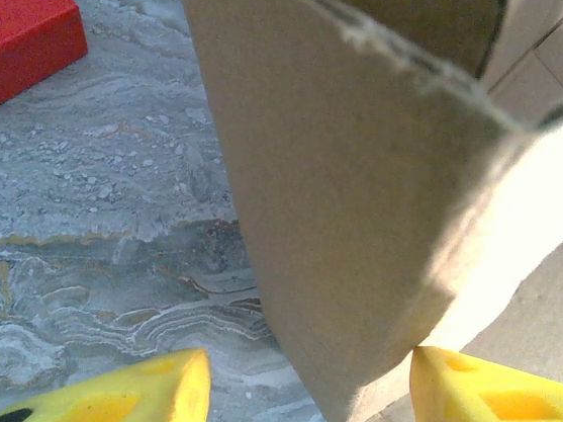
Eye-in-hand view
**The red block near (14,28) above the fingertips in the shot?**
Yes.

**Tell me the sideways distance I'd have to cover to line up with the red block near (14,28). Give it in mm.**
Left: 111 mm.

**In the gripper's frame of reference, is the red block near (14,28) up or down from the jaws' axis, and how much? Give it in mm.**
Up: 73 mm.

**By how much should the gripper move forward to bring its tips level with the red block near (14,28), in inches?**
Approx. 3.8 in.

